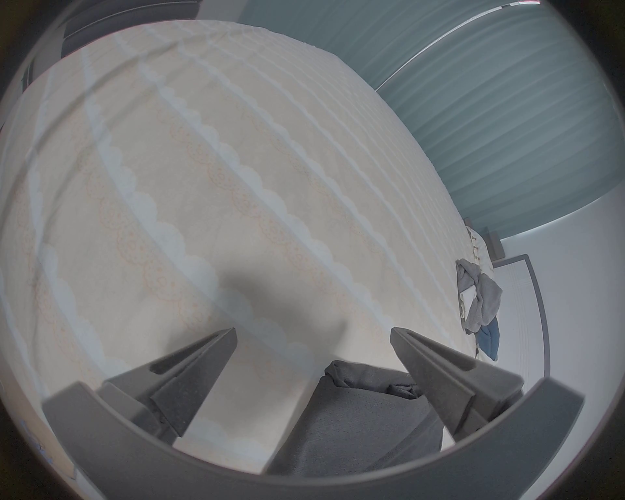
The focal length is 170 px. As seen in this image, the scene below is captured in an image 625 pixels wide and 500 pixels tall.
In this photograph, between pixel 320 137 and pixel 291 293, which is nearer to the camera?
pixel 291 293

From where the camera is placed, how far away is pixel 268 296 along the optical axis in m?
0.11

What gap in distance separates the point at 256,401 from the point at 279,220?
130mm

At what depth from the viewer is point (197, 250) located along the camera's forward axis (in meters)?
0.09

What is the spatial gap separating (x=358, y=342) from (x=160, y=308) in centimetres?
15.3

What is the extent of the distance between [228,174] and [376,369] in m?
0.22

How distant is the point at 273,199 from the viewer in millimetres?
134

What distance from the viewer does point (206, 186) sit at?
0.10 meters

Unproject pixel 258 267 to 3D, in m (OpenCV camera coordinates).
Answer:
(-0.036, 0.012, 0.112)

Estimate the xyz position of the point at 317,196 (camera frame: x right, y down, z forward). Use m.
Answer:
(0.006, -0.053, 0.162)

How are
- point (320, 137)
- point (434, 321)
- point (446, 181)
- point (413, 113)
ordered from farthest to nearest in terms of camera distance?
point (446, 181)
point (413, 113)
point (434, 321)
point (320, 137)

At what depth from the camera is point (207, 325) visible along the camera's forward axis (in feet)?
0.28

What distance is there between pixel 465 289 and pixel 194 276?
1.958 feet

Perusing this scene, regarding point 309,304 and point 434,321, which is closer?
point 309,304

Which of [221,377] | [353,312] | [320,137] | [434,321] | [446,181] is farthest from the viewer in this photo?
[446,181]

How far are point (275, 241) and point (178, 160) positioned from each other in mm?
98

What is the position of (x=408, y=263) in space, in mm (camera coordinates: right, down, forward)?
(145, 20, 232)

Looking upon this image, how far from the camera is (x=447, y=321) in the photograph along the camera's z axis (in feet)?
0.94

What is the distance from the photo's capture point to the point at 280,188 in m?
0.14

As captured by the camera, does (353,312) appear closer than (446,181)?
Yes

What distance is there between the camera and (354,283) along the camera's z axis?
0.515 feet

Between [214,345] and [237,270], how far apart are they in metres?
0.05

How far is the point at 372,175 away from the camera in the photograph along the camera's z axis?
0.24m
